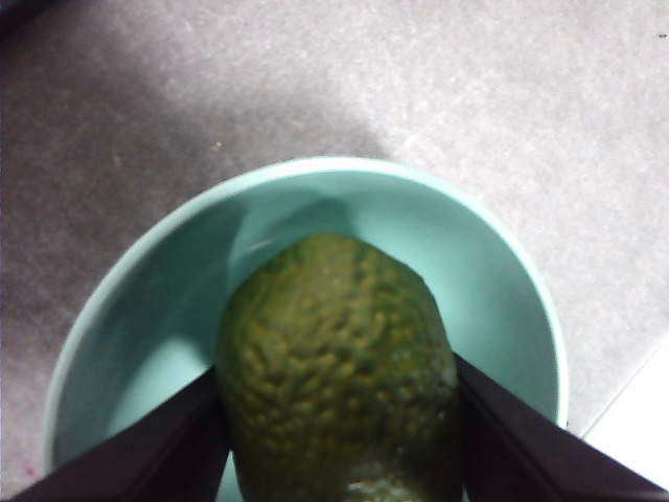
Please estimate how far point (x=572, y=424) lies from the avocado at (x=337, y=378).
6.5 in

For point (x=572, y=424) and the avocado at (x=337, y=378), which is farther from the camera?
point (x=572, y=424)

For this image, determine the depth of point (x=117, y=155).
5.6 in

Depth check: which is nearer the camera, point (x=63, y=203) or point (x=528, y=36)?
point (x=63, y=203)

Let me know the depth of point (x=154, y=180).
5.7 in

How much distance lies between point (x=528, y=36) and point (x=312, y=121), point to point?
3.6 in

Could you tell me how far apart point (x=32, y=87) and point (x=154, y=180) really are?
1.6 in

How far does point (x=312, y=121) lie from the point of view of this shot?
6.2 in

